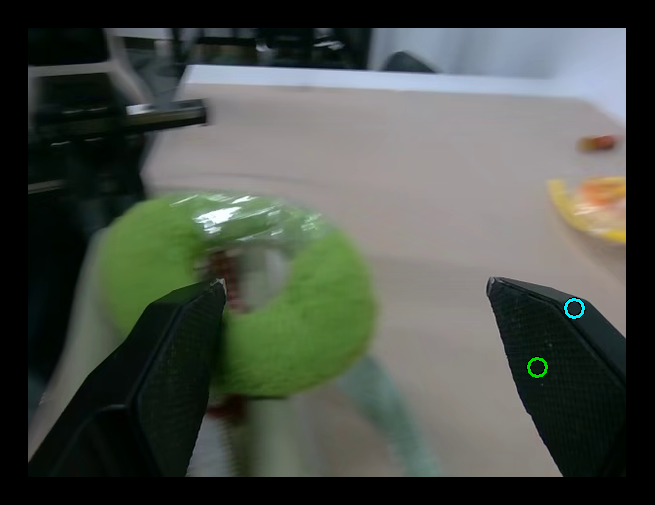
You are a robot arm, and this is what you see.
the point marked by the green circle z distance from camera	8.1 cm
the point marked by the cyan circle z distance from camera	7.4 cm
